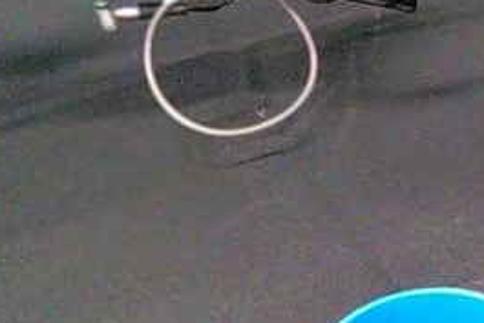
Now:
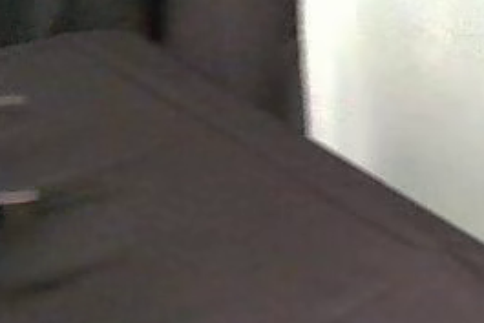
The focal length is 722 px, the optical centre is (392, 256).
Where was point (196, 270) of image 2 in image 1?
out of view
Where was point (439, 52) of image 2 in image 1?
out of view
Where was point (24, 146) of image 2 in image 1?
out of view
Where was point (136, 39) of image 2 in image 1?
out of view
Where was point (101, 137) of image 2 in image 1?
out of view
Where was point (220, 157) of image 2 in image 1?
out of view
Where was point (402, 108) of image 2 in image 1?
out of view
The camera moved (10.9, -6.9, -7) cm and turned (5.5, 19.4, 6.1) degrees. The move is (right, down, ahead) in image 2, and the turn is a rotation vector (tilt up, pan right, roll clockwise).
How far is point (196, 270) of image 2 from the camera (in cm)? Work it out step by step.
Same point in image 1: out of view, so can't triangulate
Depth: about 48.8 cm
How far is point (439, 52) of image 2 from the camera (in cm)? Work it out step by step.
Same point in image 1: out of view, so can't triangulate
Depth: about 86.5 cm
